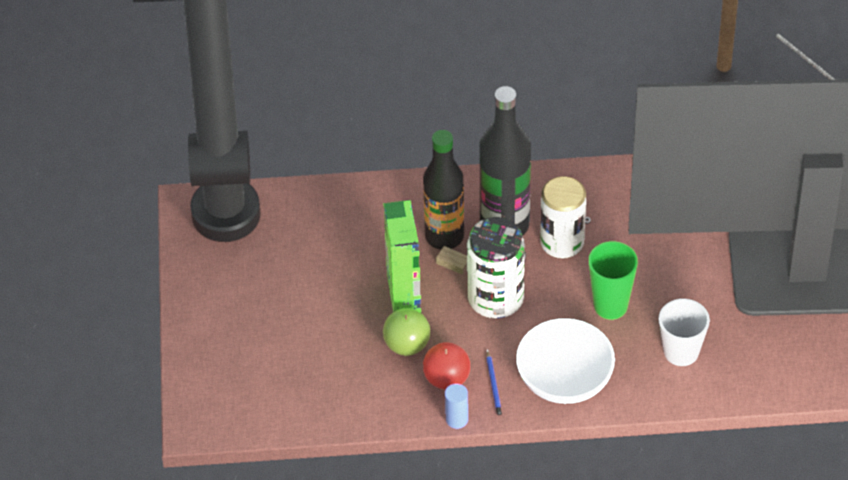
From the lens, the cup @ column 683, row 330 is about 4.20 m away.
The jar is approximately 0.08 m in width.
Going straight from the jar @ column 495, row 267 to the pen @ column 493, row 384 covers 0.17 m.
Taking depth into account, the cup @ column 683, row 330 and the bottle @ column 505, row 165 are 0.36 m apart.
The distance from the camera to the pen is 4.17 m.
